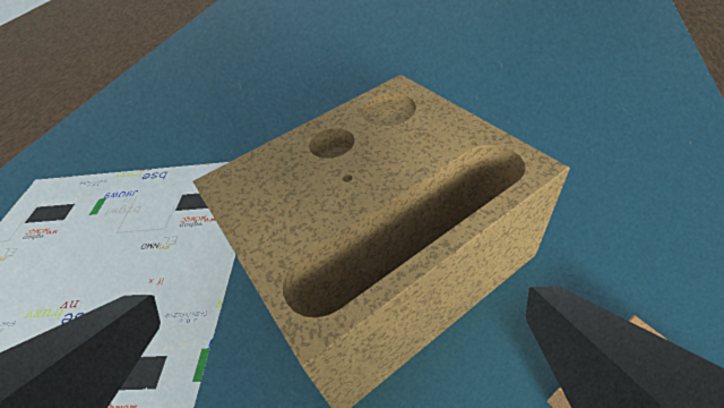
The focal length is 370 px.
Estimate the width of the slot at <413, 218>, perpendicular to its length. 3.0 cm
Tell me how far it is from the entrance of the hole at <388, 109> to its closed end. 0.4 cm
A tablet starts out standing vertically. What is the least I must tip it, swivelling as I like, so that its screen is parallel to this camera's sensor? 48°
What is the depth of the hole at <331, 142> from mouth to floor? 1.4 cm
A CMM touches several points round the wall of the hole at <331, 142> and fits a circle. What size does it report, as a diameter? 2.5 cm
